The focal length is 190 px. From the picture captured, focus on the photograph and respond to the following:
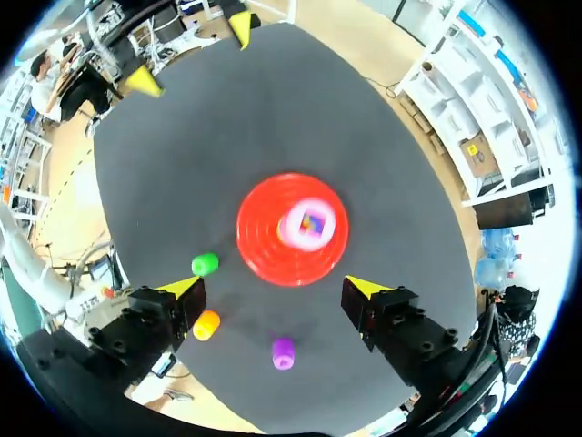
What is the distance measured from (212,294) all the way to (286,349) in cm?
15.0

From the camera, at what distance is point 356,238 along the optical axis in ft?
0.965

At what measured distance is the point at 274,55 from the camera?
33.7 cm

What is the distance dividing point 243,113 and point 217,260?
0.263 m

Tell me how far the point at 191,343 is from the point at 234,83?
1.711 feet

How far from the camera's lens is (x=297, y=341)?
0.272 m

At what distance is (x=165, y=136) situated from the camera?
0.314 meters

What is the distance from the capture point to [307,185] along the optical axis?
0.284 meters

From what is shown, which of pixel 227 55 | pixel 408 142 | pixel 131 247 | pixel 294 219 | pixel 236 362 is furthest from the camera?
pixel 227 55

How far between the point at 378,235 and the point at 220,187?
0.276m

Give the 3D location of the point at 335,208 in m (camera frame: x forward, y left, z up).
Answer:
(0.279, -0.081, 0.006)

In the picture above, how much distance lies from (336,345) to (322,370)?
2.47 inches

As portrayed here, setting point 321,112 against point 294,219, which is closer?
point 294,219

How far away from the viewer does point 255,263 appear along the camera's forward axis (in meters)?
0.269

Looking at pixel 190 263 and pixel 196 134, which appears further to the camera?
pixel 196 134

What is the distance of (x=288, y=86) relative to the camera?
32.6cm

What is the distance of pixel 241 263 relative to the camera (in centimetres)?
28.8

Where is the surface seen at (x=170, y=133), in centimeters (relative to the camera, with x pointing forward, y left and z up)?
(31.4, 21.8, 15.8)

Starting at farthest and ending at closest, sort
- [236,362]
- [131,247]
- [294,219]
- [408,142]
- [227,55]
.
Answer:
[227,55]
[408,142]
[131,247]
[236,362]
[294,219]

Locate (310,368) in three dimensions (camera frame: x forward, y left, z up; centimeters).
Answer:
(26.4, -5.5, -28.5)

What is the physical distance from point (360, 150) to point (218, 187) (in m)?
0.254

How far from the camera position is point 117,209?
0.296 m

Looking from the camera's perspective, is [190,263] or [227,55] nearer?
[190,263]
